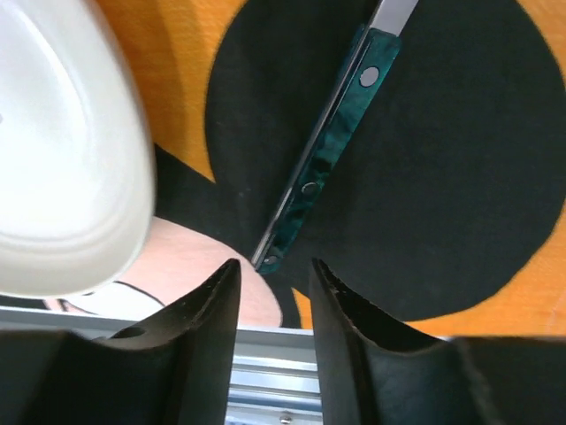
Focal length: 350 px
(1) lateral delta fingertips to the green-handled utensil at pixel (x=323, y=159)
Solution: For the green-handled utensil at pixel (x=323, y=159): 1.9 centimetres right.
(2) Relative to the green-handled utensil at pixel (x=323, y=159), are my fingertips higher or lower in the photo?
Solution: In the photo, the fingertips appear lower than the green-handled utensil at pixel (x=323, y=159).
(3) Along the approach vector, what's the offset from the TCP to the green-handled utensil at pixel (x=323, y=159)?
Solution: Approximately 2.0 centimetres.
